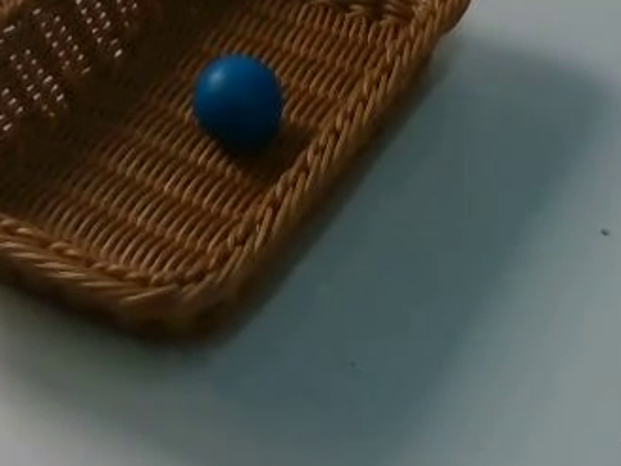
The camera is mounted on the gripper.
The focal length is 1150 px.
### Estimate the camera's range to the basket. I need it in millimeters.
572

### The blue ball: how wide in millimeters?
46

